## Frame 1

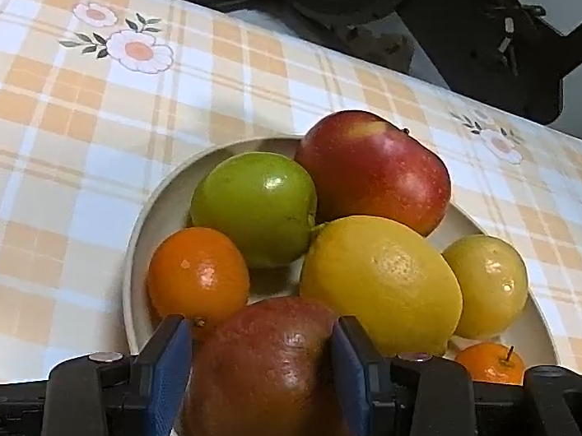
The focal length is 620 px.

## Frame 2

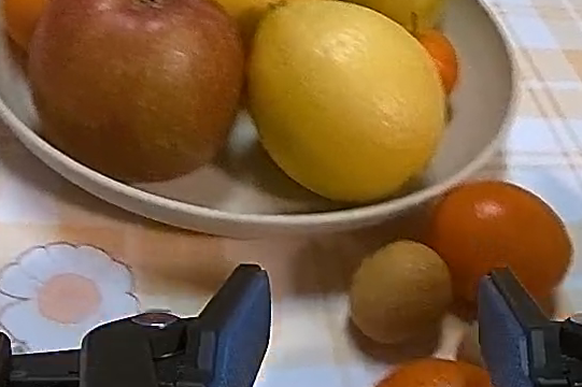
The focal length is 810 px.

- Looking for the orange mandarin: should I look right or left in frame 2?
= right
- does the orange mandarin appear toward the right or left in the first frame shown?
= left
